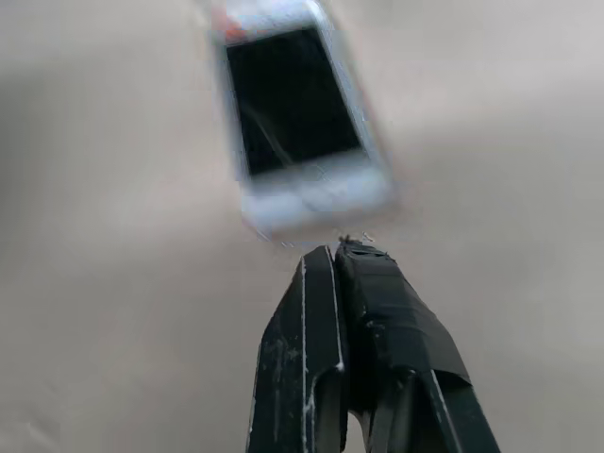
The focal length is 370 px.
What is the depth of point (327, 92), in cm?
17.0
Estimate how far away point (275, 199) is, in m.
0.156
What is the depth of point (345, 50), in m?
0.176
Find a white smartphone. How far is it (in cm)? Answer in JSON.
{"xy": [311, 165], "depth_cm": 15.9}
